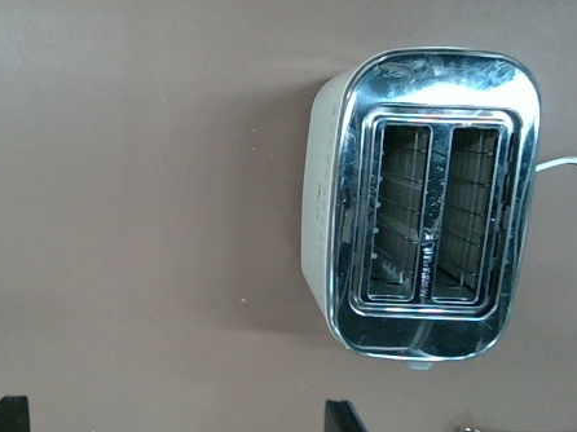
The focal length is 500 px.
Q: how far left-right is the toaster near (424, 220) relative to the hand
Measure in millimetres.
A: For the toaster near (424, 220): 181 millimetres to the right.
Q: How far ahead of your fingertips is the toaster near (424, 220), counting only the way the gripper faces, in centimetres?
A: The toaster near (424, 220) is 23.8 centimetres ahead.
